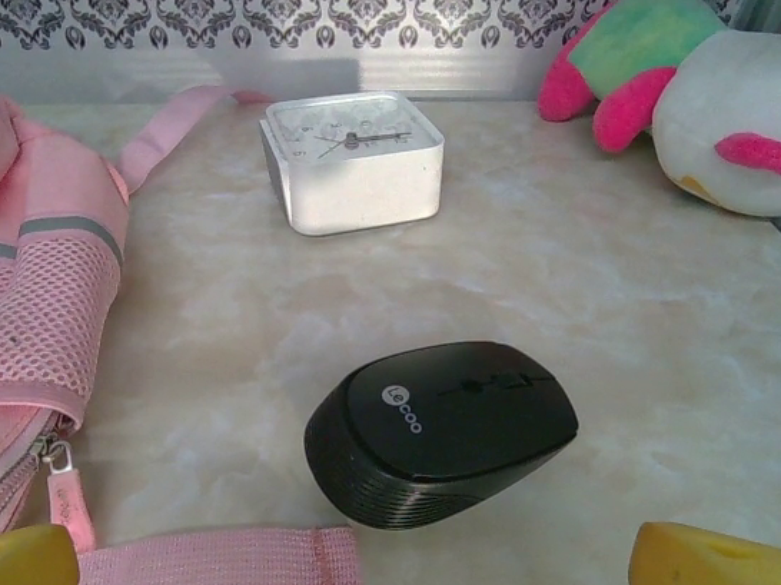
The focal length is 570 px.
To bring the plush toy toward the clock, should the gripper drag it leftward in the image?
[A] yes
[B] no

A

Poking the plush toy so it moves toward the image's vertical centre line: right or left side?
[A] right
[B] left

A

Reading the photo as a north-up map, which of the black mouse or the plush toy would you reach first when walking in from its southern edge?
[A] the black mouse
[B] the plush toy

A

